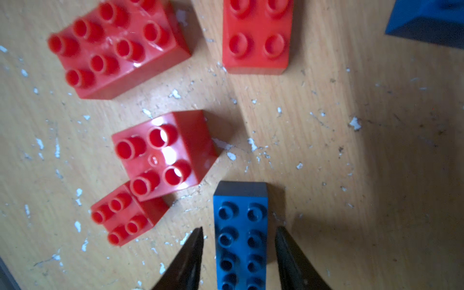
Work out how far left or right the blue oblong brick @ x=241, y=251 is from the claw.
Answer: right: 0.003 m
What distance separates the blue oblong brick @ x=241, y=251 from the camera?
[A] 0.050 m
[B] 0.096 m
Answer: [B] 0.096 m
